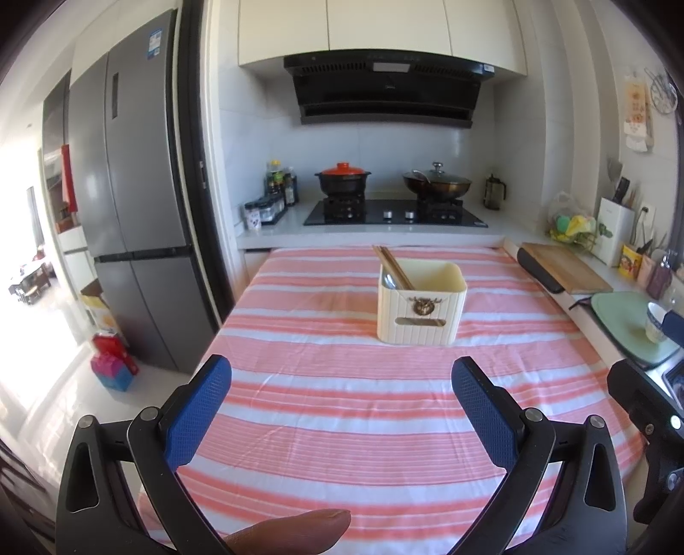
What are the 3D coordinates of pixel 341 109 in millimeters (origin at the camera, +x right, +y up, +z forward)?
(7, 845, 1094)

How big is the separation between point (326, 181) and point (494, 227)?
740 millimetres

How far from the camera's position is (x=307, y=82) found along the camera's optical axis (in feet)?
3.090

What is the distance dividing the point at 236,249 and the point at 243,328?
48.7 cm

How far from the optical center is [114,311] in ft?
3.841

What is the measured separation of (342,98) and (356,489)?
1.359m

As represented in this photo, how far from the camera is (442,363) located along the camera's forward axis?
44.6 cm

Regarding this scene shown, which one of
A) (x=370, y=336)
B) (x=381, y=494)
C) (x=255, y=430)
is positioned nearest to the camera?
(x=381, y=494)

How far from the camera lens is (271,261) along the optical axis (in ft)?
2.806

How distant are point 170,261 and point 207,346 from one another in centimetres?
46.8

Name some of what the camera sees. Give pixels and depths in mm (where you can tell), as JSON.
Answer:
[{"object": "spoon", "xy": [388, 279]}, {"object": "bench", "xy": [342, 405], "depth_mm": 385}]

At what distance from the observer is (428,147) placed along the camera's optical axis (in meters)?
1.236

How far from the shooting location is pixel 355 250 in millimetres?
893

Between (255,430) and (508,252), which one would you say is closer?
(255,430)

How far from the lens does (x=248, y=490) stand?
25.1cm

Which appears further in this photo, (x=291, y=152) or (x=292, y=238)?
(x=291, y=152)

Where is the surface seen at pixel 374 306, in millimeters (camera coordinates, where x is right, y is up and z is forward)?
(80, -55, 611)

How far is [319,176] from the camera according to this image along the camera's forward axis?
1.080m
